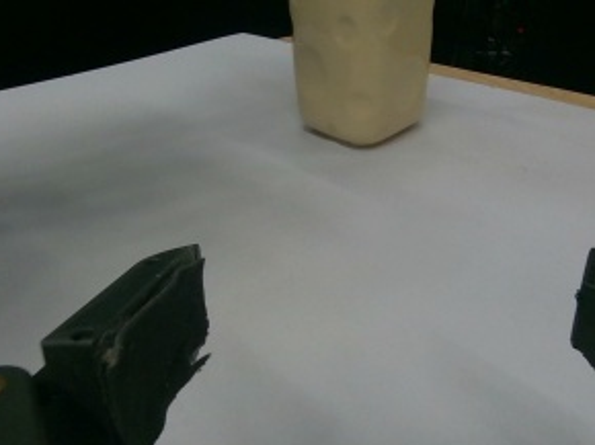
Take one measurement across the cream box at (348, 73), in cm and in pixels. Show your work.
True span: about 9.8 cm
Opposite edges: (296, 73), (427, 73)
Span in pixels = 427 - 296 = 131 px
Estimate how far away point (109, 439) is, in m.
0.064
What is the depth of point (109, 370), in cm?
6.2
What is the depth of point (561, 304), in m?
0.204
